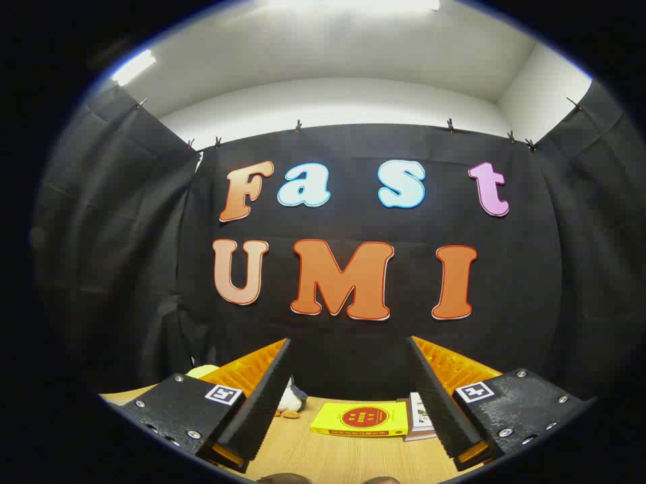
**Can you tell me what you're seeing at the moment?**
I see my two black and orange gripper fingers over a wooden table with a yellow box on it, in front of a black curtain decorated with large colourful letters.

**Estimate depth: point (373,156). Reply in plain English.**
The range from the camera to point (373,156) is 0.841 meters.

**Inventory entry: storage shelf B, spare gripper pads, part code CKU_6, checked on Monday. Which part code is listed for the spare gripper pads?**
The part code listed for the spare gripper pads is CKU_6.

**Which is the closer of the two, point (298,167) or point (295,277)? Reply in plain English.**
Between point (295,277) and point (298,167), the nearer to the camera turns out to be point (295,277).

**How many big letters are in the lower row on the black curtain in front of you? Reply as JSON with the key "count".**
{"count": 3}

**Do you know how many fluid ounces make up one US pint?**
16 US fluid ounces

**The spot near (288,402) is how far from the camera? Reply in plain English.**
Measured from the camera, the spot near (288,402) is 0.469 meters away.

